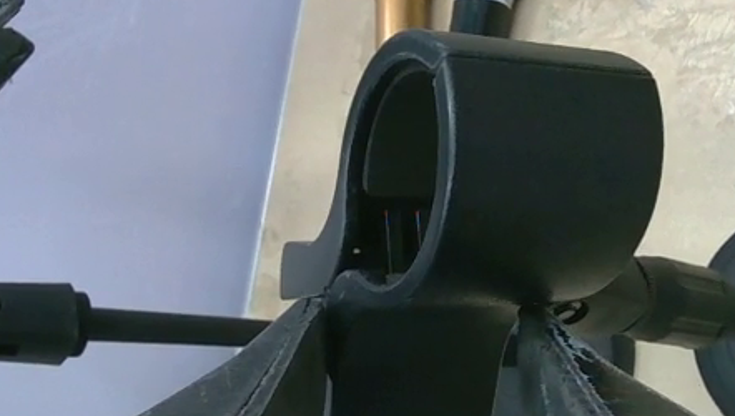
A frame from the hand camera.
- Compute the depth difference, the spot at (511, 10) minus the spot at (328, 303). [centimetres] Roughly is fine. Reply in plain English.
- It's 30 centimetres farther away.
- Camera-to-spot at (330, 361) range, in centimetres? Roughly is fine. Reply in plain English.
- It's about 13 centimetres away.
- When you look at this photo, can you tell me which of the two, the spot at (504, 273) or the spot at (208, 247), is positioned farther away from the camera that took it? Reply in plain English.
- That would be the spot at (208, 247).
- Checking: how far is the spot at (527, 273) from my camera right now, in centimetres? Roughly is fine. Reply in plain English.
- 12 centimetres from the camera.
- Find the real distance, not the image one, between the spot at (511, 10) and the spot at (208, 247). [centimetres] Roughly is fine. Reply in plain English.
- Straight line: 39 centimetres.
